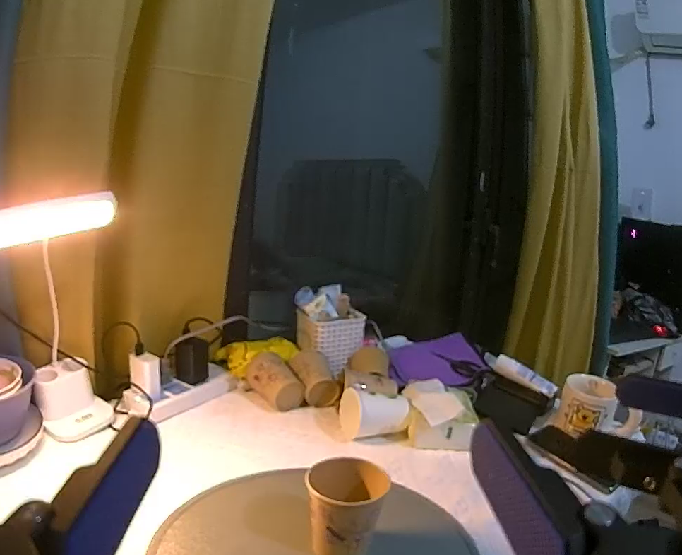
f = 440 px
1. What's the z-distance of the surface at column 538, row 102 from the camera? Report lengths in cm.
About 112.9 centimeters.
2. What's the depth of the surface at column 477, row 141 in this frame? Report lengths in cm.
About 124.6 centimeters.
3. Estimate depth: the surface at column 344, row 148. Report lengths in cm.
About 97.1 centimeters.
